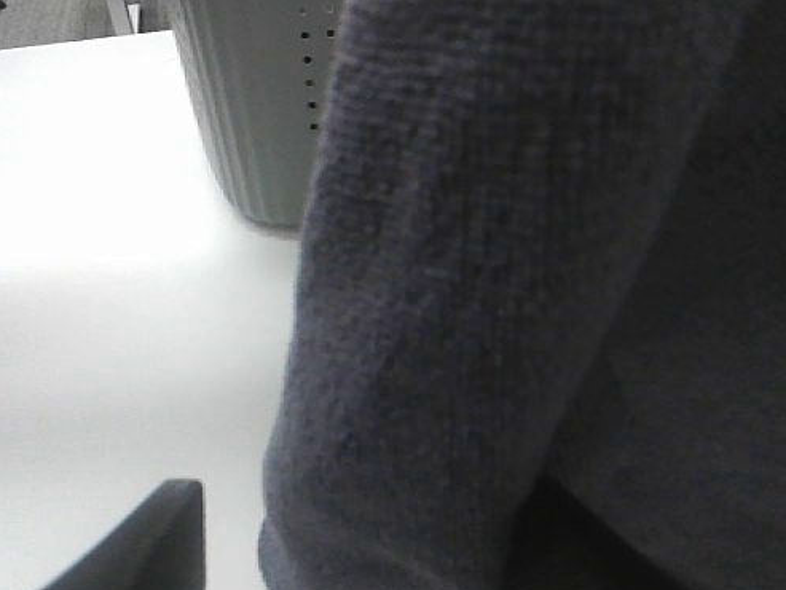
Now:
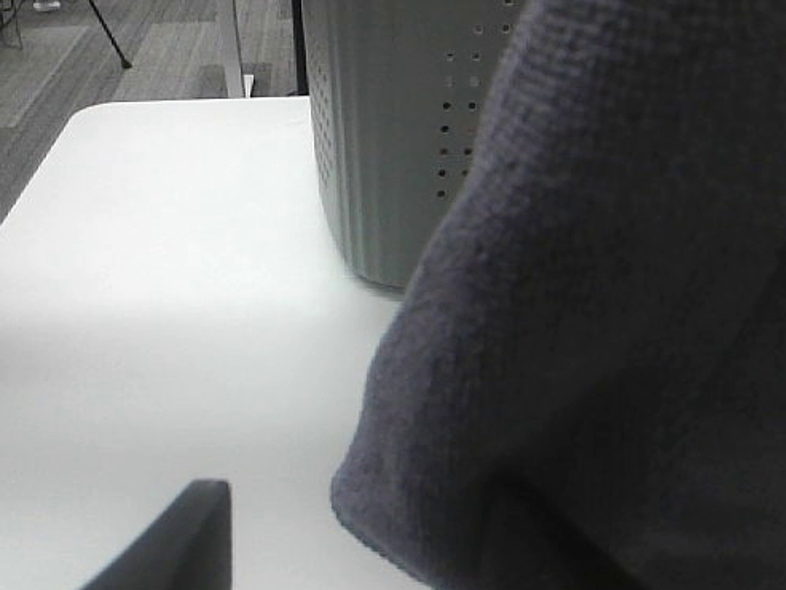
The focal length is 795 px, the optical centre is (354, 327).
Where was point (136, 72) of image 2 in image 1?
[12, 12]
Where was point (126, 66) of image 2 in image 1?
[1, 6]
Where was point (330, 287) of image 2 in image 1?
[218, 231]
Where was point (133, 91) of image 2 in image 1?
[11, 33]
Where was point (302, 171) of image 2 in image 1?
[180, 111]
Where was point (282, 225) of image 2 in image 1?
[165, 171]
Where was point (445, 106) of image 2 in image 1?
[304, 35]
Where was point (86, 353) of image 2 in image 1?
out of view
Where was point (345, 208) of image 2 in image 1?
[221, 149]
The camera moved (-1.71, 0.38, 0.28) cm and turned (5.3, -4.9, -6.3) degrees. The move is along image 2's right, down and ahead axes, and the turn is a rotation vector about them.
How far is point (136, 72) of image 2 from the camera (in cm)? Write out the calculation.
In image 1: (12, 12)
Lens distortion: small
Corrected for the turn = (12, 12) rotated by (-5.3, 4.9, 6.3) degrees = (129, 73)
Shift in x = 129 − 136 = -7 px, too small to triangulate
Depth ≈ 275.5 cm
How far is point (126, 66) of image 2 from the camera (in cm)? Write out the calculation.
In image 1: (1, 6)
Lens distortion: small
Corrected for the turn = (1, 6) rotated by (-5.3, 4.9, 6.3) degrees = (120, 67)
Shift in x = 120 − 126 = -6 px, too small to triangulate
Depth ≈ 281.4 cm
